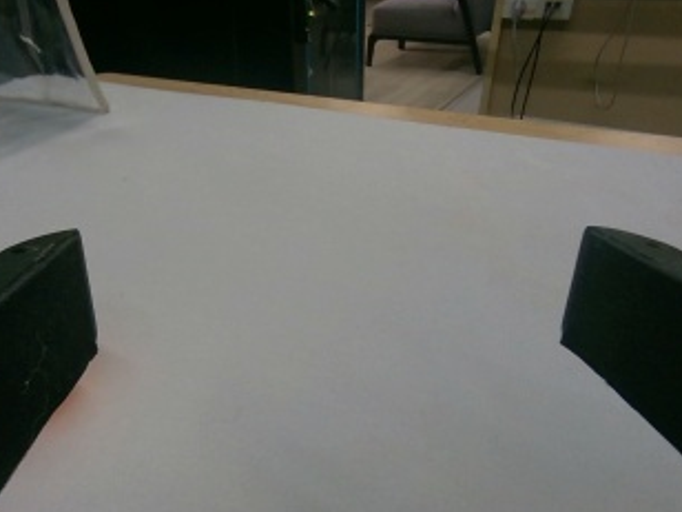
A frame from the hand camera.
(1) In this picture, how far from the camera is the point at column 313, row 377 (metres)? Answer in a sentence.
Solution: Measured from the camera, the point at column 313, row 377 is 0.194 metres away.
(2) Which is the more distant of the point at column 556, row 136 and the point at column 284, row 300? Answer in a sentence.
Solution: Checking the point at column 556, row 136 against the point at column 284, row 300, the farther from the camera turns out to be the point at column 556, row 136.
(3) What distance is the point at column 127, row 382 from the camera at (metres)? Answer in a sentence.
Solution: Looking through the camera, the point at column 127, row 382 is about 0.190 metres away.
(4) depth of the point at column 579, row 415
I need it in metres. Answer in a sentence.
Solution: Measured from the camera, the point at column 579, row 415 is 0.180 metres away.
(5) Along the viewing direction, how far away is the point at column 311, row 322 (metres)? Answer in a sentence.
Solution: The range from the camera to the point at column 311, row 322 is 0.222 metres.
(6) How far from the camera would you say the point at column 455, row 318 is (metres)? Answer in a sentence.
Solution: Along the camera's viewing axis, the point at column 455, row 318 is 0.225 metres out.
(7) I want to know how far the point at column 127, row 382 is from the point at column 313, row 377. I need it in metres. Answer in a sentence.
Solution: The actual distance between the point at column 127, row 382 and the point at column 313, row 377 is close to 0.077 metres.
